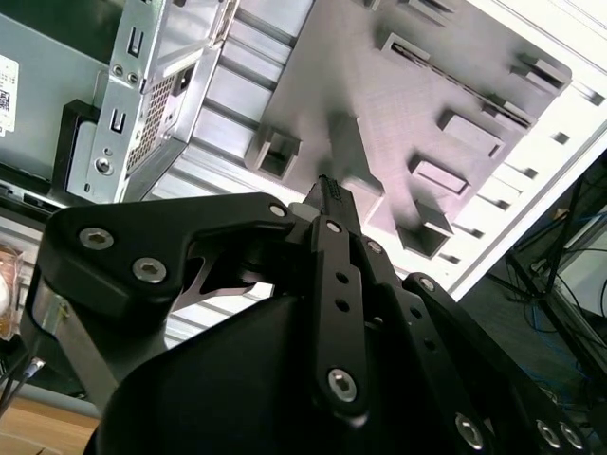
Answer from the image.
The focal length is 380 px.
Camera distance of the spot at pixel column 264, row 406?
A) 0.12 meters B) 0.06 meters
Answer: B)
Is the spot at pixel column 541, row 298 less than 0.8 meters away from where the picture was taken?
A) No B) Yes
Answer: A)
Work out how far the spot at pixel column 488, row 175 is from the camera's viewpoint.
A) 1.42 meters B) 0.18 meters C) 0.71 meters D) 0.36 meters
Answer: D)
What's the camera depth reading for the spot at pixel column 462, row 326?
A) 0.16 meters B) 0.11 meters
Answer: B)
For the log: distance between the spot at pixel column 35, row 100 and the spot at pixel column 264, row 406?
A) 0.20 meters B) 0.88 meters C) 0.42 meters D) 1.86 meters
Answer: A)
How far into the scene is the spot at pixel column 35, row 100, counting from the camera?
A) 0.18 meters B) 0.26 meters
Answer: A)
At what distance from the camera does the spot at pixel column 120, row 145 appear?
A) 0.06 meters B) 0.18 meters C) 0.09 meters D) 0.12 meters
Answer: B)
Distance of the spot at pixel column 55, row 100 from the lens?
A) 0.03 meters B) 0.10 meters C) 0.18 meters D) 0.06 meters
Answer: C)
